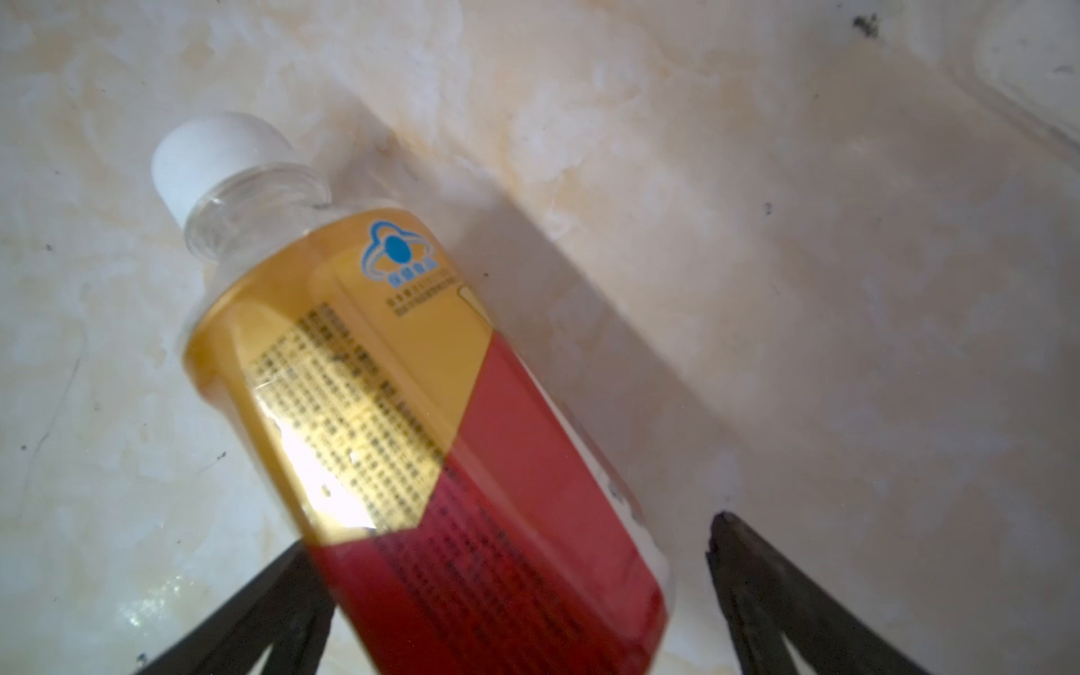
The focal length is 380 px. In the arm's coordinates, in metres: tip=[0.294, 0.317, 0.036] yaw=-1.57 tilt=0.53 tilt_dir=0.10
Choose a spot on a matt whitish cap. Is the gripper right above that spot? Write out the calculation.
Matt whitish cap: pixel (223, 144)
Spot straight below the gripper: (520, 537)
Offset right in the picture ≈ -0.061 m
Offset up in the picture ≈ 0.084 m
Picture right, in the arm's axes = (cos(yaw), sin(yaw)) = (cos(-1.57), sin(-1.57)) = (0.001, -1.000)
Picture up, in the arm's axes = (-sin(yaw), cos(yaw)) = (1.000, 0.001)
Move = offset right × picture right + offset up × picture up = -0.061 × (0.001, -1.000) + 0.084 × (1.000, 0.001) = (0.084, 0.061) m
Target = tip + move = (0.294, 0.317) + (0.084, 0.061) = (0.378, 0.378) m
Distance to move = √(0.084² + 0.061²) = 0.104 m
Lined up (within 0.02 m)? 0.104 ≥ 0.02, so no
